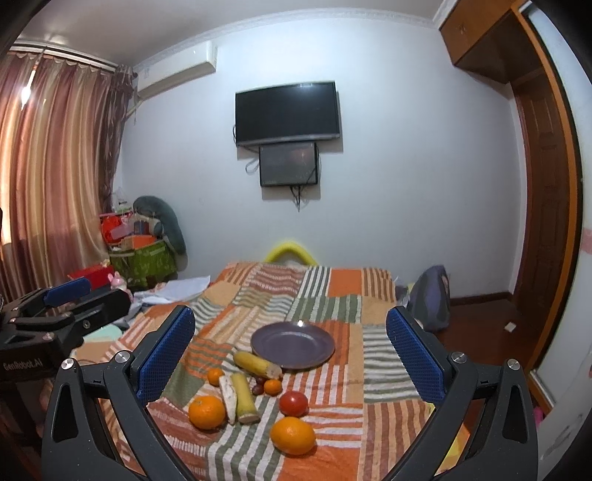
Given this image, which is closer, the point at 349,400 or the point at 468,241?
the point at 349,400

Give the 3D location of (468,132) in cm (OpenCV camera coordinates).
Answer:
(138.0, -86.8, 119.4)

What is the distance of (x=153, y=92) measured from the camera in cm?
153.6

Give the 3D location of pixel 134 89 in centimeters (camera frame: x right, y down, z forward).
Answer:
(-161.9, -163.5, 156.6)

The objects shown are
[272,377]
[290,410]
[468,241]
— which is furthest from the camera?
[468,241]

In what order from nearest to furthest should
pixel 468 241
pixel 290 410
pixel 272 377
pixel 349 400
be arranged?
1. pixel 290 410
2. pixel 349 400
3. pixel 272 377
4. pixel 468 241

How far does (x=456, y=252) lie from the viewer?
143.3 cm

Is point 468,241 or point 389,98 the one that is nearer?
point 389,98

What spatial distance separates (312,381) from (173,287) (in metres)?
0.967

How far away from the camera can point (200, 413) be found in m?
0.258

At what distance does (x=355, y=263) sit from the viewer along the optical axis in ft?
5.254

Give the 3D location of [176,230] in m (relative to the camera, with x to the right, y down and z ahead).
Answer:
(-0.905, -0.118, 1.683)

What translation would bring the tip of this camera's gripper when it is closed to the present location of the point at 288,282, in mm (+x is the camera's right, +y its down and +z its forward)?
(-4, 98, 699)

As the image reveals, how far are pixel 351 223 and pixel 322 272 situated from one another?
76.4 cm

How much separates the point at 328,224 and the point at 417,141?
0.903 meters

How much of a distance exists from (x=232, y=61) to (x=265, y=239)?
1.516 m

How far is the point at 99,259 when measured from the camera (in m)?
1.376

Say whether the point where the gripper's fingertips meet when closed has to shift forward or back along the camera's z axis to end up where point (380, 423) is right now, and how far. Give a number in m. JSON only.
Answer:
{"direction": "forward", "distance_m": 0.135}

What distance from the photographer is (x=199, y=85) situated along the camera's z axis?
1.480 meters

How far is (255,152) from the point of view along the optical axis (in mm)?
1543

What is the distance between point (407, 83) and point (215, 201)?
1.741 meters

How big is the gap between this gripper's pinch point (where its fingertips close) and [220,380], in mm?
313

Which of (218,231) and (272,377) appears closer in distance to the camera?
(272,377)

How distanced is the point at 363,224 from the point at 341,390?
1307mm

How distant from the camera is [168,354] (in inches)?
3.25

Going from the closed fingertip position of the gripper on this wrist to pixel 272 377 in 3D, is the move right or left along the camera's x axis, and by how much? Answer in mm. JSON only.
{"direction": "left", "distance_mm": 32}

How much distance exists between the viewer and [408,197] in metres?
1.422
